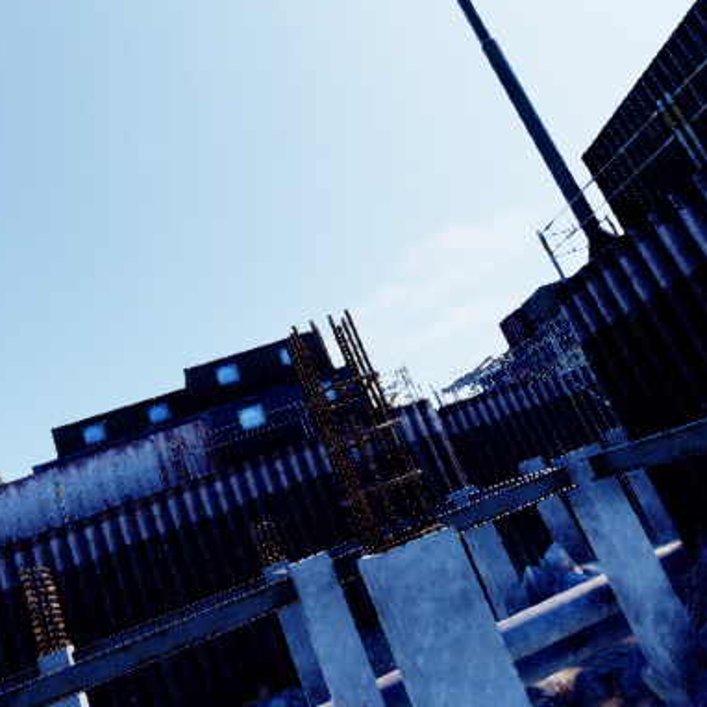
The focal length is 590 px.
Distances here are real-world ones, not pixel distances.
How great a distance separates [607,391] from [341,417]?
11.4 meters

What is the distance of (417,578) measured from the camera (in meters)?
3.98

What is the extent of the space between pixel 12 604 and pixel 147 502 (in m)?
4.52

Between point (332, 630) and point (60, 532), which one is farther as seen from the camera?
point (60, 532)

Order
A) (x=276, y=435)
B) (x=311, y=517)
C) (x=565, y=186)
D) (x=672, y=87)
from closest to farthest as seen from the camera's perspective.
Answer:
(x=672, y=87)
(x=565, y=186)
(x=311, y=517)
(x=276, y=435)

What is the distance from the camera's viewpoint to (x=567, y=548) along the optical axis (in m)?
20.1

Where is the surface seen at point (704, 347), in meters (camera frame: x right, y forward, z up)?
(5.66, 10.25, 0.07)

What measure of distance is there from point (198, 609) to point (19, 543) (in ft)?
23.4

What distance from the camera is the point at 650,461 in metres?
8.94

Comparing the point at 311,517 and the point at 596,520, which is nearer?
the point at 596,520

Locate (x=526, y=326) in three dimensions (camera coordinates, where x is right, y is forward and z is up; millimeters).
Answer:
(10289, 37086, 1501)

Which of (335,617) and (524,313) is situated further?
(524,313)

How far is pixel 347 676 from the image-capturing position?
8167 millimetres

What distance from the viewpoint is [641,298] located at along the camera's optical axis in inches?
439

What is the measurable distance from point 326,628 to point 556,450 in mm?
19268

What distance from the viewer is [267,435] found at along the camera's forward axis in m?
21.4

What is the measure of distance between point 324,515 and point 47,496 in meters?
9.42

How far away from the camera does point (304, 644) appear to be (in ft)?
41.7

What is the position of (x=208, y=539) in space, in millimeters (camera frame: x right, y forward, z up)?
(-4470, 17452, -5701)

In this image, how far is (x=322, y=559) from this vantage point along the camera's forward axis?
8655mm

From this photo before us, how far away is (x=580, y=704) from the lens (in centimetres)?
1191

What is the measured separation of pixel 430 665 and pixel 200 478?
15.2 meters

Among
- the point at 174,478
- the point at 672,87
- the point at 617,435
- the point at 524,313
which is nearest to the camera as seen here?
the point at 672,87
